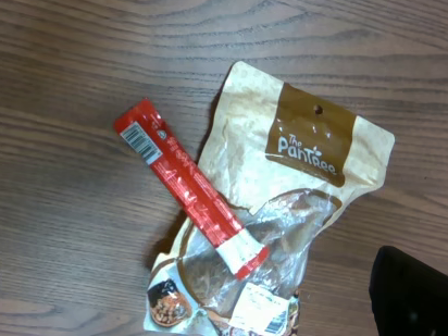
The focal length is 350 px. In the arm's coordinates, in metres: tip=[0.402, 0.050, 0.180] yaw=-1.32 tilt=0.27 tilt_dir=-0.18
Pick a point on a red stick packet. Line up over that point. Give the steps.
Red stick packet: pixel (140, 127)
Where the gripper would land: (149, 136)
Error right in the image: about -0.007 m
Error up in the image: about 0.007 m
Image right, in the arm's axes = (cos(yaw), sin(yaw)) = (cos(-1.32), sin(-1.32)) = (0.248, -0.969)
Image up, in the arm's axes = (-sin(yaw), cos(yaw)) = (0.969, 0.248)
Move = error right * image right + error up * image up = -0.007 * (0.248, -0.969) + 0.007 * (0.969, 0.248) = (0.005, 0.009) m
New position = tip + move = (0.402, 0.050) + (0.005, 0.009) = (0.407, 0.059) m
Length of the move = sqrt(0.005^2 + 0.009^2) = 0.010 m
Lined up before the move (within 0.02 m)? 0.010 < 0.02, so yes
